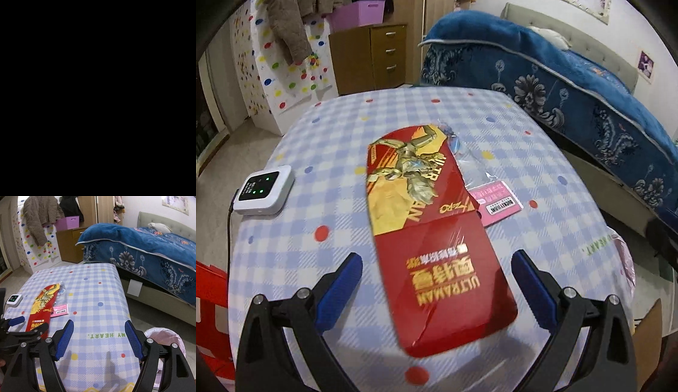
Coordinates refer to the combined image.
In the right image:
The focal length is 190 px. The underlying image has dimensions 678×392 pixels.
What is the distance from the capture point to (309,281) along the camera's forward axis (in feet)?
0.350

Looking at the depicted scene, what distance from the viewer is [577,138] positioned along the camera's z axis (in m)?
0.399

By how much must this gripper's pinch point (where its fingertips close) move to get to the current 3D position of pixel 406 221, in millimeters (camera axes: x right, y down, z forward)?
(-22, -22, 4)

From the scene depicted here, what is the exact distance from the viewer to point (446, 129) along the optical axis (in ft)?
0.721

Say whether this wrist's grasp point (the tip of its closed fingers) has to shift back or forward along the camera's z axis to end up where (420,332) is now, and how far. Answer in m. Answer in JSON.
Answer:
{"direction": "back", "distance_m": 0.037}

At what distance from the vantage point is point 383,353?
0.281ft

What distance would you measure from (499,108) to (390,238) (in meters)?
0.283

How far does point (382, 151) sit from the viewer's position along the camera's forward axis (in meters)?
0.175

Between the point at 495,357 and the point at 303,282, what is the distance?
5.81 inches

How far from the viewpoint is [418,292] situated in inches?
4.21

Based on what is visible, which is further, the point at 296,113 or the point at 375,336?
the point at 296,113

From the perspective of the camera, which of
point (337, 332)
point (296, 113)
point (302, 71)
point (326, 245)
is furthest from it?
point (296, 113)

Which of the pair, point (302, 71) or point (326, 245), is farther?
point (302, 71)

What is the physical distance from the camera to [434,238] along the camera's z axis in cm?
12.9

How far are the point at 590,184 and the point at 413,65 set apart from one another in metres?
1.467

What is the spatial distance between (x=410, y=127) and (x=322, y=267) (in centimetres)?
16.5

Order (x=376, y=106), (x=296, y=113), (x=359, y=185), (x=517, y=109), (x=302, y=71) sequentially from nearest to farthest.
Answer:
(x=359, y=185) → (x=376, y=106) → (x=517, y=109) → (x=302, y=71) → (x=296, y=113)

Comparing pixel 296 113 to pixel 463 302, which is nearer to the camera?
pixel 463 302

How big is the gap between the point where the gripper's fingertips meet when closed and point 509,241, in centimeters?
5.9

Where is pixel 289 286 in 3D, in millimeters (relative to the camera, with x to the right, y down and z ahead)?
(-116, 65, 101)

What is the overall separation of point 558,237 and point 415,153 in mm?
157

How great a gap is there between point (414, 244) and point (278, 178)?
0.526ft

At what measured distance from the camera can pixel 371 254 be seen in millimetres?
125

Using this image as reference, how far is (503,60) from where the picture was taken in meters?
0.346

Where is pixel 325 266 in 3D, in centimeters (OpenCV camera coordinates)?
(-8.3, 4.7, 11.6)

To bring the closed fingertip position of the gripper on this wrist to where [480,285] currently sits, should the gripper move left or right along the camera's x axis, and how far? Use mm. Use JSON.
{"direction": "right", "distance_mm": 29}

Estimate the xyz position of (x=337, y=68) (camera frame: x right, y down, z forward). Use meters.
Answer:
(-0.782, -1.061, 1.018)
